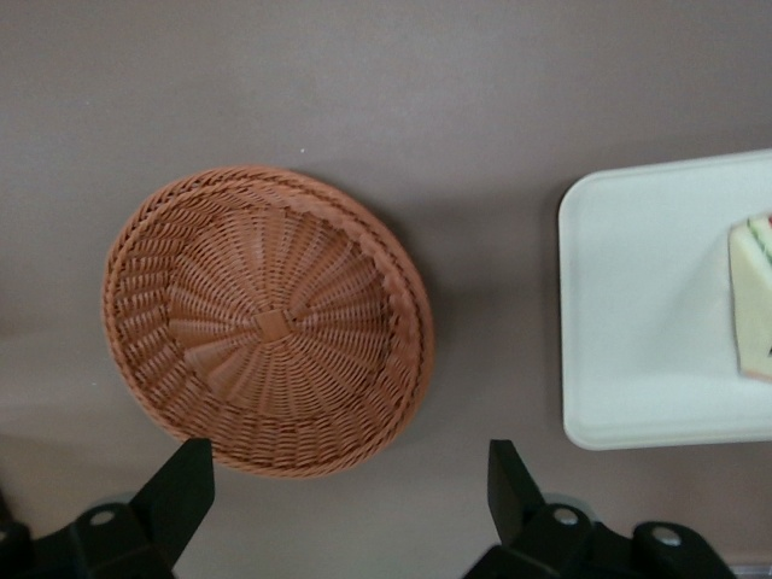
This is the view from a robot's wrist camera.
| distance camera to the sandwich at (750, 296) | 40.4 cm |
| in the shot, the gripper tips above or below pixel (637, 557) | above |
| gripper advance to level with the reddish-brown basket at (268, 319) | 28.2 cm |
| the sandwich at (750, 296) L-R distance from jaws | right: 32.8 cm |
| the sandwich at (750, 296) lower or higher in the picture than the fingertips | higher |
